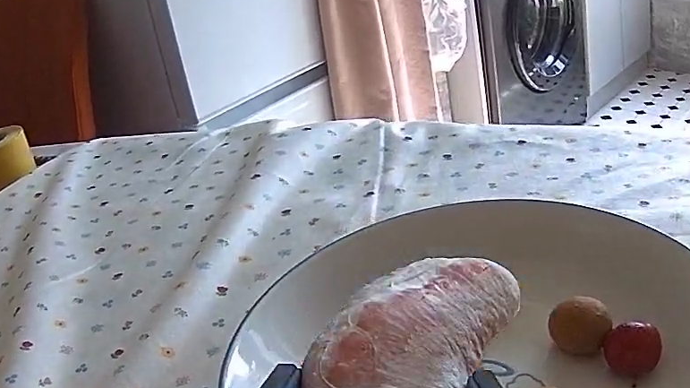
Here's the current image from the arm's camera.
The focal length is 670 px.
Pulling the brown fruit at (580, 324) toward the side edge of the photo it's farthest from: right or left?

left

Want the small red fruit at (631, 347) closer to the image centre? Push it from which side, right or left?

right

